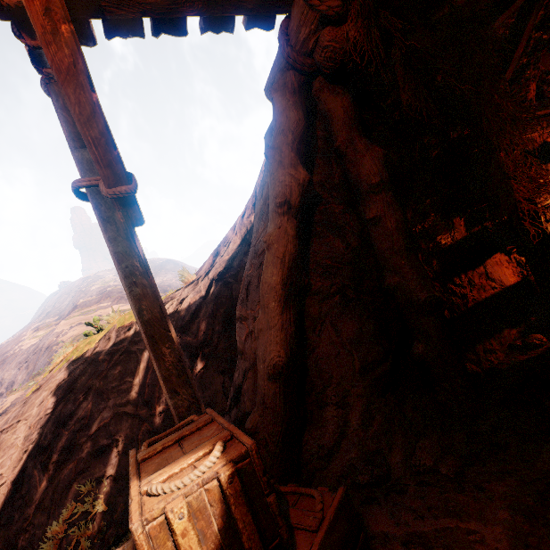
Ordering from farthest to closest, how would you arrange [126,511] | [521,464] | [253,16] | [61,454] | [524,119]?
[61,454], [524,119], [126,511], [253,16], [521,464]

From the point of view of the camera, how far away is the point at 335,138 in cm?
314

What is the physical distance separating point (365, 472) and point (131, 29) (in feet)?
14.4

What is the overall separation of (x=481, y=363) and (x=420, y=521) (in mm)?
2513

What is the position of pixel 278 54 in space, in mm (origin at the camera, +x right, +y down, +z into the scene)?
(38, -2366, 3086)

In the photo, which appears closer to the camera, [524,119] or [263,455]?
[263,455]

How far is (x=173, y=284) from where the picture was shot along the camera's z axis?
220ft

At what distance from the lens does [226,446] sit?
1705 millimetres

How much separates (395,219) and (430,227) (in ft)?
4.06

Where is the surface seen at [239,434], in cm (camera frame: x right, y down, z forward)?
(-22, 99, 175)

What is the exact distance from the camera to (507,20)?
380 cm

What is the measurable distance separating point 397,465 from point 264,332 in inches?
62.7

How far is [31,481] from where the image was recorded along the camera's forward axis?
343 cm

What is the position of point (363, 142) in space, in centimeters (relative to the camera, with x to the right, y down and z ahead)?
(93, -140, 302)

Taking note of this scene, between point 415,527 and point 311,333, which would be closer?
point 415,527

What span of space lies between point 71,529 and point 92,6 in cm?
478

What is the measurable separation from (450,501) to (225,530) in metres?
1.63

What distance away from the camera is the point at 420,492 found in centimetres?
217

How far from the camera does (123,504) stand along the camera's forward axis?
307 cm

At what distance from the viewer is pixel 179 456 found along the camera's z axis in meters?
1.80

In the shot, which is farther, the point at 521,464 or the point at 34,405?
the point at 34,405

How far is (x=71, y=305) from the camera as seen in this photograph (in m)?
64.5

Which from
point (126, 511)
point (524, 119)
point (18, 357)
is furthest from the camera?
point (18, 357)
